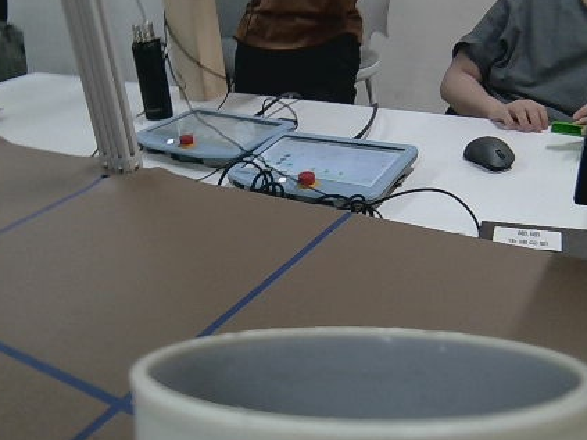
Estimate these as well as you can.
Query: Can you tell if the spot at (525, 203) is closer to the camera than the spot at (568, 403)? Write 1 for yes and 0 for no.
Result: 0
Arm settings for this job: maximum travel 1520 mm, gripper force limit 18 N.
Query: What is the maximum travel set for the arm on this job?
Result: 1520 mm
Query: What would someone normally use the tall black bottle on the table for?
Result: It is normally used to hold and carry drinks.
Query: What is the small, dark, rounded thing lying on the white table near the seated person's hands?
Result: A computer mouse.
Query: Depth estimate for the mouse seen at (487, 153), please. (in cm)
Result: 117.2 centimetres.
Query: depth of the spot at (378, 222)
(in cm)
Result: 79.4 centimetres.
Query: What distance separates the spot at (378, 222) from the mouse seen at (487, 153) (cm)?
Result: 46.9 centimetres.
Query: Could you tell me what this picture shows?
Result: A pale round container sits in front of a brown surface marked with blue lines, with two tablet-like devices, cables, a bottle and a computer mouse on a white table where two people are.
